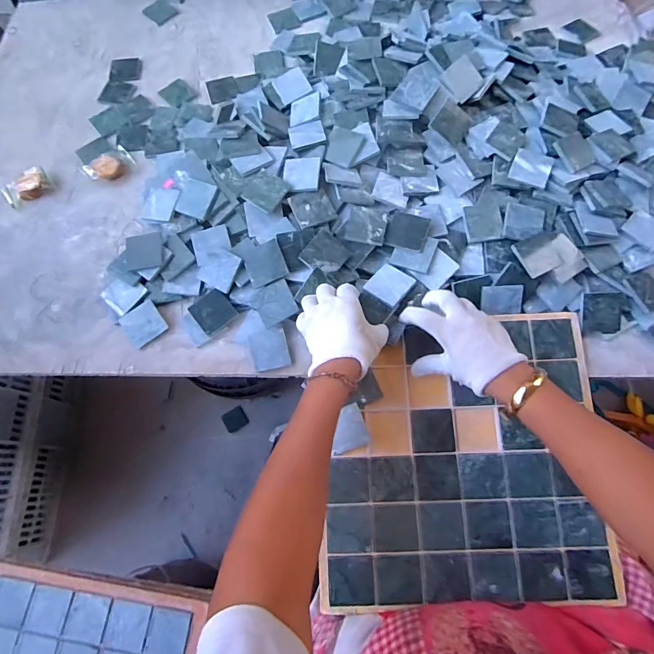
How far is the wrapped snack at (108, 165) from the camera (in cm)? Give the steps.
Opposite edges: (90, 178), (129, 153)
Physical span ≈ 7.2 cm
Apparent span = √((129 − 90)² + (178 − 153)²) = 46 px
Focal length ≈ 400 px
Depth = focal length × physical span / apparent span = 400 × 7.2 / 46 = 62.6 cm
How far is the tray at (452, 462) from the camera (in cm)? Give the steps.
Opposite edges: (319, 570), (621, 570)
Physical span ≈ 35.2 cm
Apparent span = 621 − 319 = 302 px
Depth = focal length × physical span / apparent span = 400 × 35.2 / 302 = 46.6 cm
